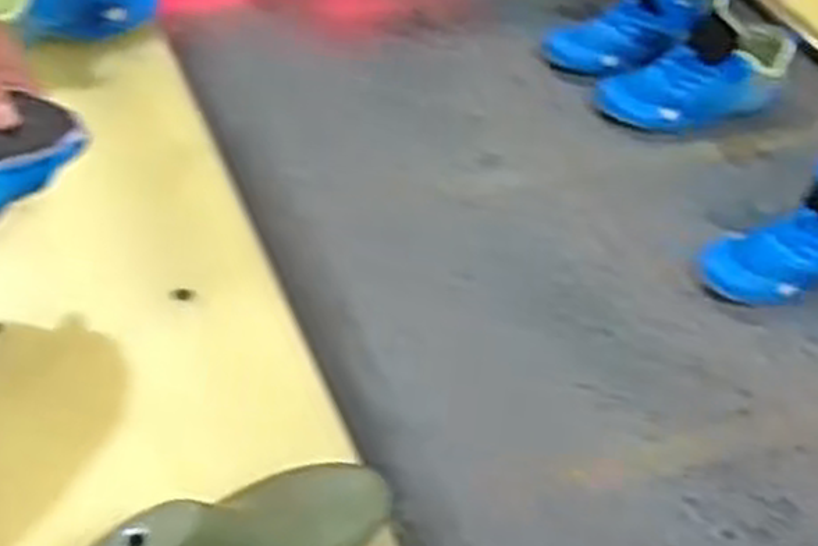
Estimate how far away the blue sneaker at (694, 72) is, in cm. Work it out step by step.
Opposite edges: (625, 126), (786, 31)
True size parallel to the image plane ≈ 20.3 cm
Size in pixels = sqrt((786 - 625)^2 + (126 - 31)^2) = 187 px
Focal length ≈ 1100 px
Depth = focal length * true size / size in pixels = 1100 * 20.3 / 187 = 119.4 cm
